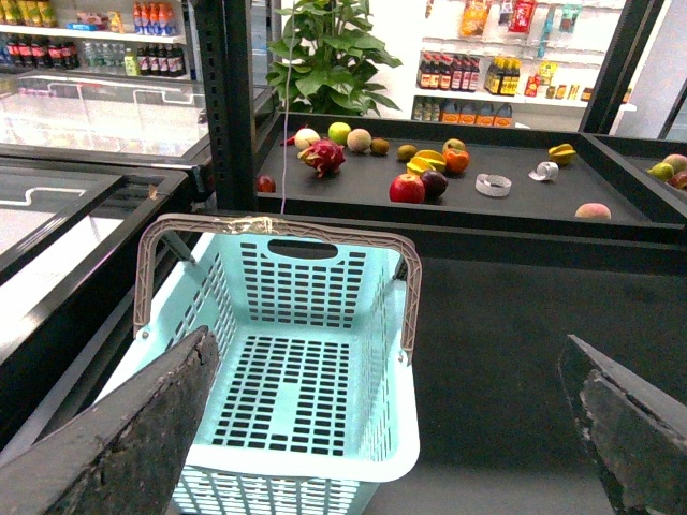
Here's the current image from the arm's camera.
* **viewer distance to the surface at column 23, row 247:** 0.636 m.
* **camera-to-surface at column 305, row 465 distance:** 0.337 m.
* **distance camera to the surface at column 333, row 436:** 0.573 m.
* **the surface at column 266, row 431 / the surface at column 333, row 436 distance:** 0.089 m.
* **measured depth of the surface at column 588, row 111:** 1.927 m.
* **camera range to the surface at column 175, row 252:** 0.511 m.
